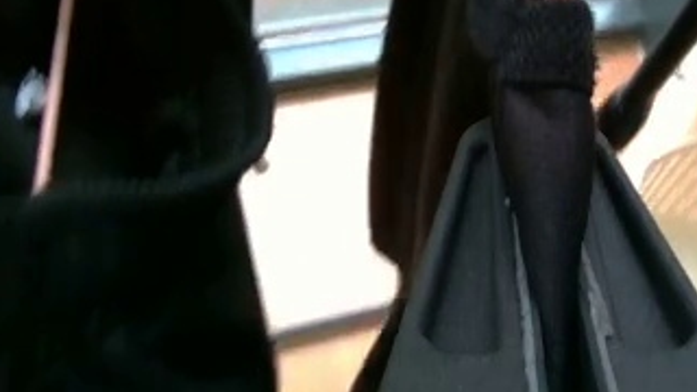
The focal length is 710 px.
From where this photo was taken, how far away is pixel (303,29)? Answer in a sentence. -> The camera sees pixel (303,29) at a depth of 52.8 in.
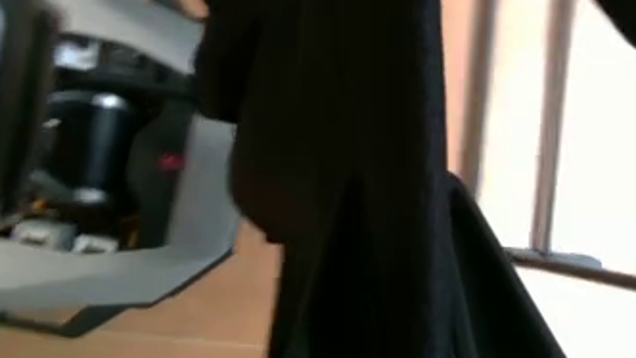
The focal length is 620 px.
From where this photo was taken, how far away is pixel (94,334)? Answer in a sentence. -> The camera sees pixel (94,334) at a depth of 48.3 in.
